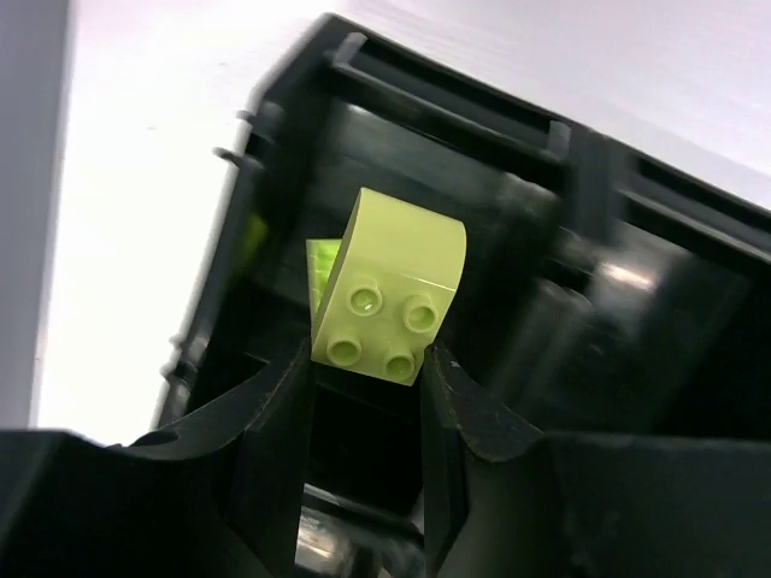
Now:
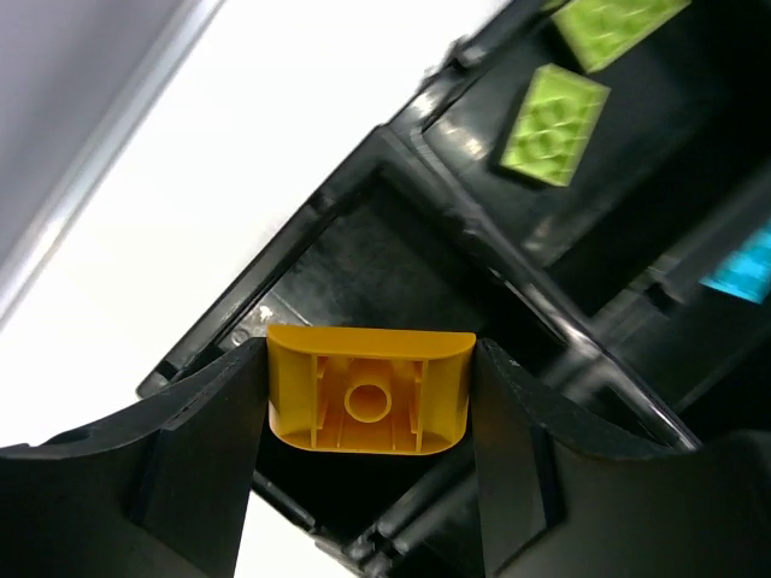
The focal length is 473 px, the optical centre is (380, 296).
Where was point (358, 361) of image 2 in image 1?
moved
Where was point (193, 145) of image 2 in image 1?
[84, 412]
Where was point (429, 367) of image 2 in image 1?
moved
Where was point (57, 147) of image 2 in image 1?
out of view
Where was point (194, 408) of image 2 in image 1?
on the gripper
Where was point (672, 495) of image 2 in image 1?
on the gripper
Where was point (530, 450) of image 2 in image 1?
on the gripper
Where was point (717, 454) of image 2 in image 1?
on the gripper
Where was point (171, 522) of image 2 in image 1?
on the gripper
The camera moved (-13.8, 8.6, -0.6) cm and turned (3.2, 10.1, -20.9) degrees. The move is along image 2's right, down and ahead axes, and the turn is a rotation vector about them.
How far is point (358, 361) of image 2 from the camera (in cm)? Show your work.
Same point in image 1: it moved, so can't triangulate
Estimated depth ≈ 13.1 cm
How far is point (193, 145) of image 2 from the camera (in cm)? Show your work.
Same point in image 1: (84, 412)
Lens distortion: small
Corrected for the turn = (84, 412) rotated by (-3.2, -10.1, 20.9) degrees = (-83, 310)
Shift in x = -83 − 193 = -276 px
Pixels from centre = -83 − 380 = -463 px
Depth = (focal length × move right − pixels from centre × move ahead) ÷ shift = (473 × (-13.8) − (-463) × (-0.6)) ÷ (-276) = (-6527.4 − 277.8) ÷ (-276) = -6805.2 ÷ (-276) = 24.7 cm
